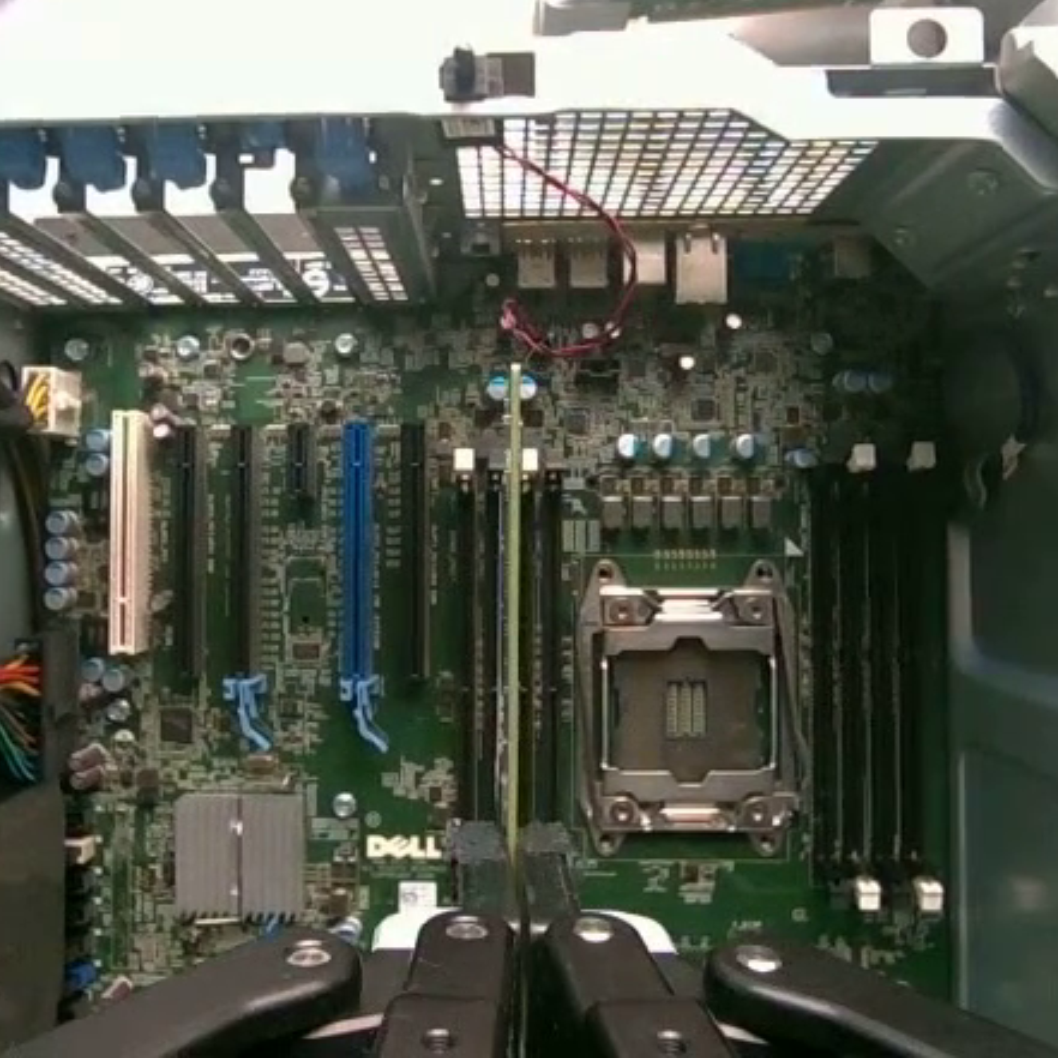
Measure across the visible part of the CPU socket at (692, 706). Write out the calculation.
True size ≈ 8.5 cm
Opposite edges: (692, 588), (692, 833)
Apparent size = 833 − 588 = 245 px
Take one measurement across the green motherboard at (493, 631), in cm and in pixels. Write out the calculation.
True size ≈ 30.5 cm
Opposite edges: (85, 642), (939, 620)
Apparent size = √((939 − 85)² + (642 − 620)²) = 854 px
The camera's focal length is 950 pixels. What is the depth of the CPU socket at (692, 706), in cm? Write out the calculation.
Distance from the camera = focal length × true size ÷ apparent size = 950 × 8.5 ÷ 245 = 33.0 cm
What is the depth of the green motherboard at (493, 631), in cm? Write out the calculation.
Distance from the camera = focal length × true size ÷ apparent size = 950 × 30.5 ÷ 854 = 33.9 cm
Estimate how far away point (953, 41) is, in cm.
20.6
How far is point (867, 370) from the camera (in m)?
0.336
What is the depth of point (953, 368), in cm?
32.5
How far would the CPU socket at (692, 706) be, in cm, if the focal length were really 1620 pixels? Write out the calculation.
Distance from the camera = focal length × true size ÷ apparent size = 1620 × 8.5 ÷ 245 = 56.2 cm
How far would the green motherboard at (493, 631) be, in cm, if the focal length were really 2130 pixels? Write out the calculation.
Distance from the camera = focal length × true size ÷ apparent size = 2130 × 30.5 ÷ 854 = 76.1 cm
